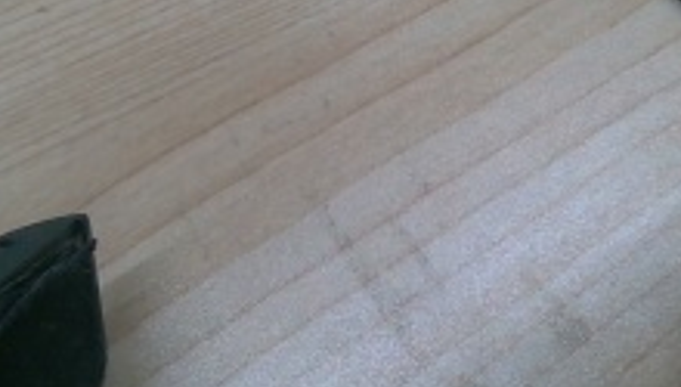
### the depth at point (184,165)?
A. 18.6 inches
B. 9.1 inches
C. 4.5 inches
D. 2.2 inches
C

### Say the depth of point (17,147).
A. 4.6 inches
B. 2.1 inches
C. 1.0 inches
A

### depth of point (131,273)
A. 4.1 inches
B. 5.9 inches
A

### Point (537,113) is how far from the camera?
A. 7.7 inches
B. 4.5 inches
B

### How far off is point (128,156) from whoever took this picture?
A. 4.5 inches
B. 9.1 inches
A

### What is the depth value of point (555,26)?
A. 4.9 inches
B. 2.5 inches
A

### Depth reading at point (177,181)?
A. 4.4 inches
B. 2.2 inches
A

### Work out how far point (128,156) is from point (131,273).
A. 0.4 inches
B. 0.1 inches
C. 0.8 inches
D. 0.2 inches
C

